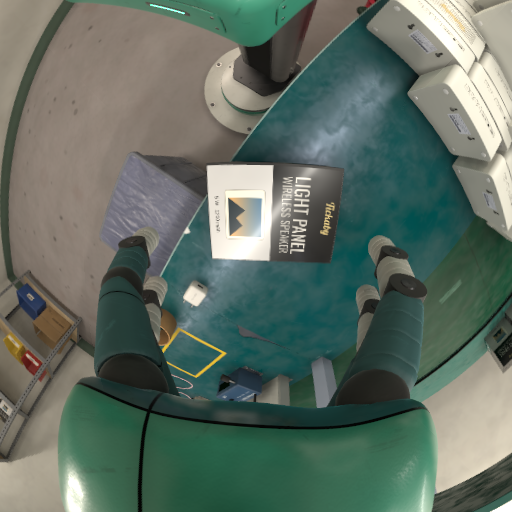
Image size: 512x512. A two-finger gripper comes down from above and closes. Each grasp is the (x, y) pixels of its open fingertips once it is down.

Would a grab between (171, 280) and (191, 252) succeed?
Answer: No

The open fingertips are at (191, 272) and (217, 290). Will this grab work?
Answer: No

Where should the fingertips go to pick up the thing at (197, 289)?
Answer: [[184, 283], [208, 298]]

